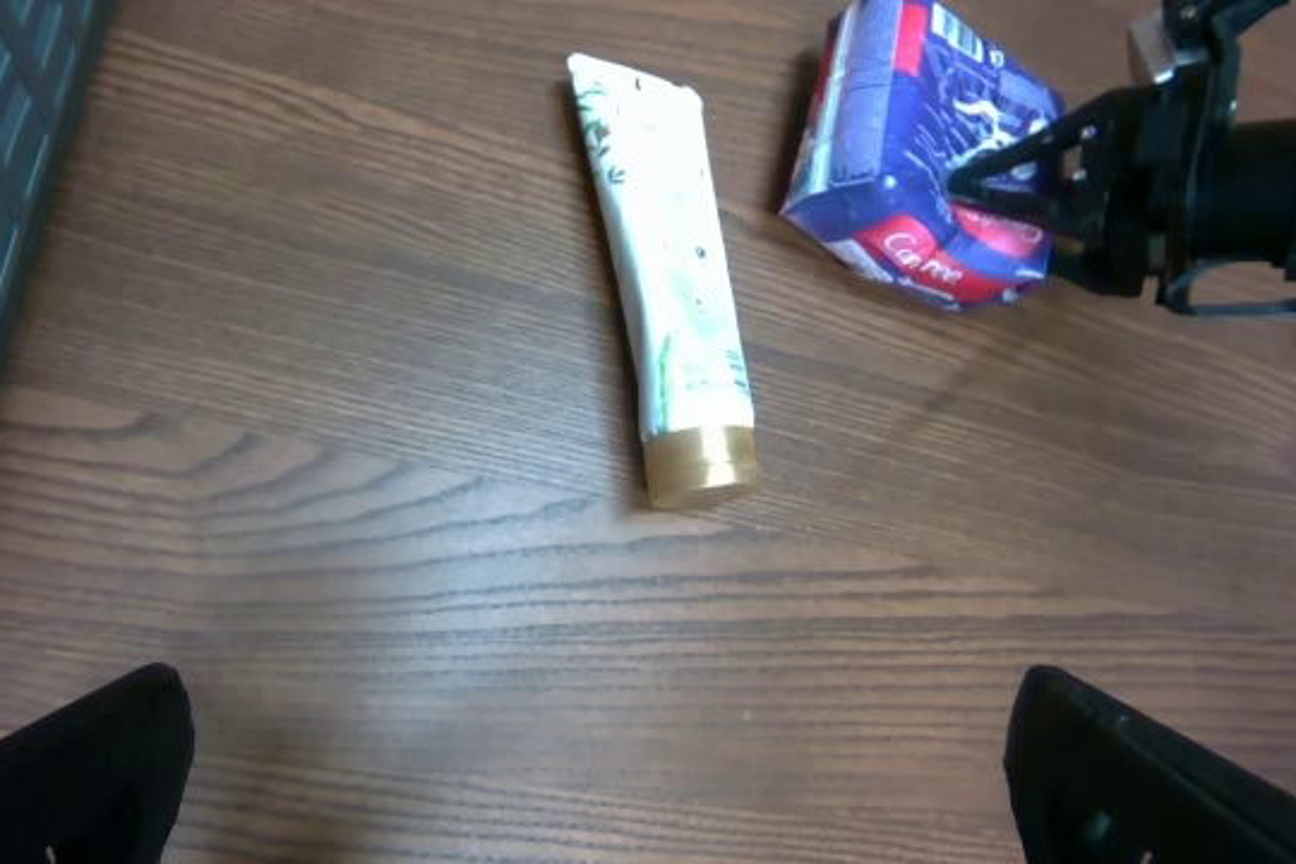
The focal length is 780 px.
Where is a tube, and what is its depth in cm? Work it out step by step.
Location: (639, 111)
Endpoints: (619, 284), (725, 265)
Apparent size = √((725 - 619)² + (284 - 265)²) = 108 px
True size ≈ 4.9 cm
Depth = focal length · true size / apparent size = 780 · 4.9 / 108 = 35.4 cm
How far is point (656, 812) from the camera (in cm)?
32.3
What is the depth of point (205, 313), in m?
0.318
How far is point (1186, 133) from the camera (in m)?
0.313
